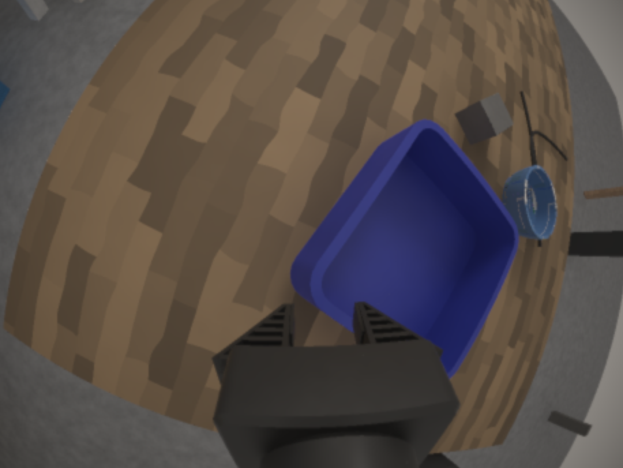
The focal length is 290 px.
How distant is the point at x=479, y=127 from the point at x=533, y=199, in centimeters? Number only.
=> 16.0
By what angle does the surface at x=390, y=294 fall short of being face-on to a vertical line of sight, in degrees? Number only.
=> 0
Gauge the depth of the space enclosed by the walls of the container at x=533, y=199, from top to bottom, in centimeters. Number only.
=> 3.3
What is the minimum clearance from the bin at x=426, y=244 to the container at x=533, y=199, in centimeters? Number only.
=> 5.7
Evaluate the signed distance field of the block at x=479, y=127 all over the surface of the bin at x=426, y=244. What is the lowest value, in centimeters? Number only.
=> 7.9
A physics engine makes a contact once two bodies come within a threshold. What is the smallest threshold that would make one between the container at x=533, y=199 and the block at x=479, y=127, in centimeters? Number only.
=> 6.0
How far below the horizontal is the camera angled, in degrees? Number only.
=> 73
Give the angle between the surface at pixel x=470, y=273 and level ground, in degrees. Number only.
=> 89
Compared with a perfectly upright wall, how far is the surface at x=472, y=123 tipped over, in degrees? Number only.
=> 0
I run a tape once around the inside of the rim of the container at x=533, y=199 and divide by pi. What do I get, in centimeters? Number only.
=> 9.0
